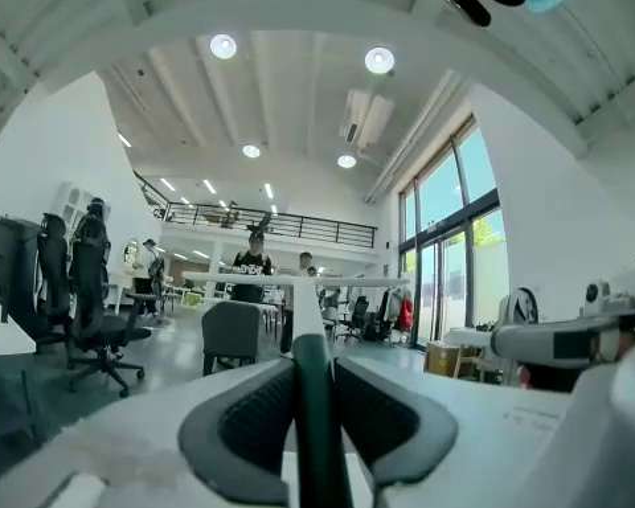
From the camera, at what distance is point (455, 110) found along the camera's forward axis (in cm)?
283.2

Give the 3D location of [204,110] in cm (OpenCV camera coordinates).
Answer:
(-324.9, -424.3, 464.8)

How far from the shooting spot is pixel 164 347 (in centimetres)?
194.4

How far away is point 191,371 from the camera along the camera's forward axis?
5.116 ft

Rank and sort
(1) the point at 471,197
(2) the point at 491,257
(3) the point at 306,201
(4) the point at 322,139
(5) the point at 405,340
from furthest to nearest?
(3) the point at 306,201 → (4) the point at 322,139 → (5) the point at 405,340 → (1) the point at 471,197 → (2) the point at 491,257

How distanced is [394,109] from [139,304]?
17.975 ft

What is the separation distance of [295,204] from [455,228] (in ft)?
15.082

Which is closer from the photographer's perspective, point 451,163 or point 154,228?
point 451,163

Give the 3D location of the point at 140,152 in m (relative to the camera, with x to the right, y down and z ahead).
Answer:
(-6.682, -3.942, 5.626)

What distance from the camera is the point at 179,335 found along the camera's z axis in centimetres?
259.4

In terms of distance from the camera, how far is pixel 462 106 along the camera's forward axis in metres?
2.668

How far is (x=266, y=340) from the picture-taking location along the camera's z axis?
3372 millimetres

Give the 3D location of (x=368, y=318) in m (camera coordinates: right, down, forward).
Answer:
(1.276, 1.594, 4.802)

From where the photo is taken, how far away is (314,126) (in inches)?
199.60

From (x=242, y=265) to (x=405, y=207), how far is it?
4705mm

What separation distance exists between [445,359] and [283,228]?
5.403 metres

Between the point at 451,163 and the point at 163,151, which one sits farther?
the point at 163,151

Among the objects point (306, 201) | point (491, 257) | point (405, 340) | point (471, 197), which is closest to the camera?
point (491, 257)

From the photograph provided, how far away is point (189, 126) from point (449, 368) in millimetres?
8312

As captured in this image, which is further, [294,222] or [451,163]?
[294,222]

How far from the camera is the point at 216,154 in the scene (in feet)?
20.121

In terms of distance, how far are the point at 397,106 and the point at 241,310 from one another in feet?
16.587

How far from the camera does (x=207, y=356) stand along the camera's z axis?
1.181 metres
